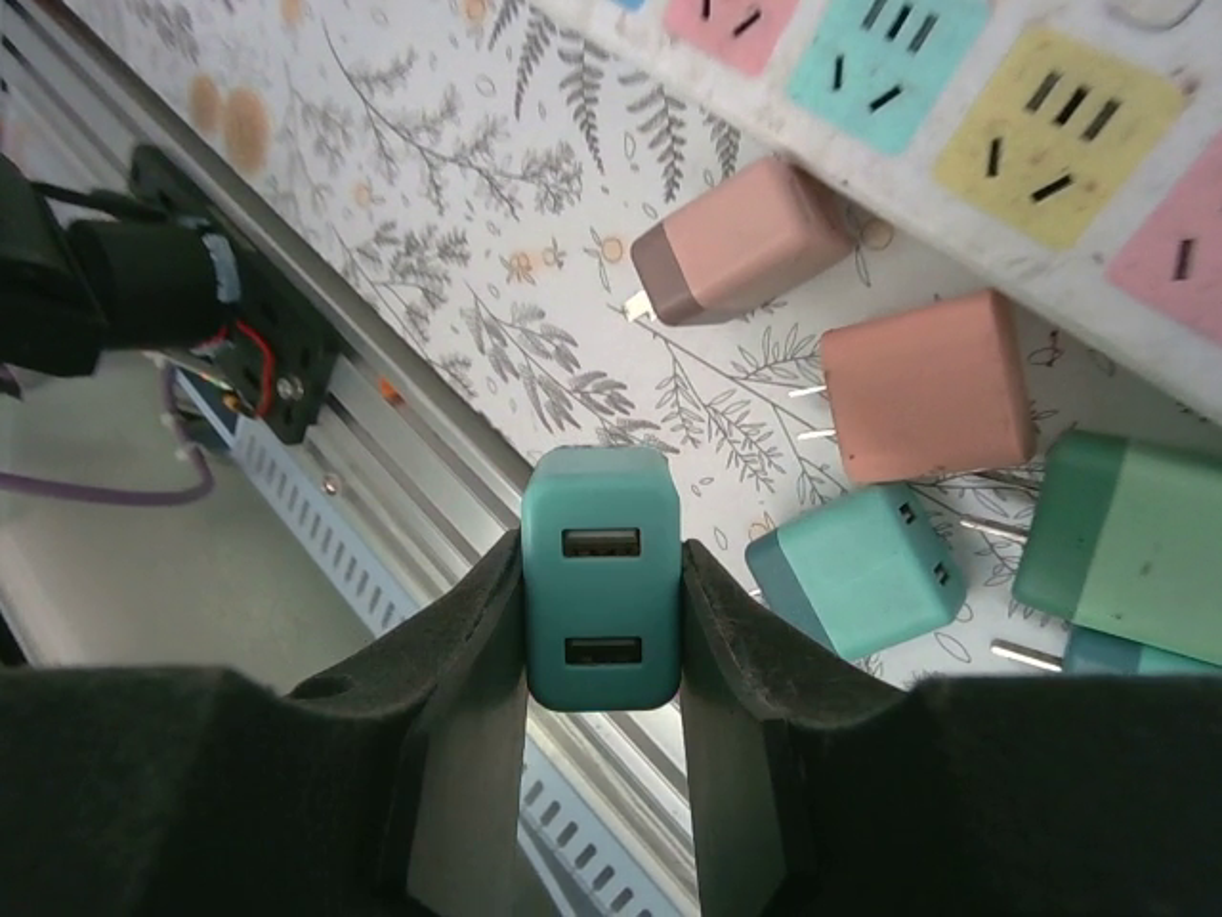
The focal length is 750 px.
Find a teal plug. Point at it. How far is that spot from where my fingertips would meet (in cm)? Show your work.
Where the fingertips would meet: at (605, 552), depth ≈ 14.9 cm
Teal plug: at (600, 507), depth ≈ 11.9 cm
Forward = object depth - fingertip depth = 11.9 - 14.9 = -3.0 cm
Right of the fingertips ≈ -0.1 cm
Down from the fingertips ≈ -1.1 cm
Total distance = √(forward² + right² + down²) = √((-3.0)² + (-0.1)² + (-1.1)²) = 3.2 cm
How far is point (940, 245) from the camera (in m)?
0.170
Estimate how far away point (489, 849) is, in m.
0.065
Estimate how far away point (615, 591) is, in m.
0.118
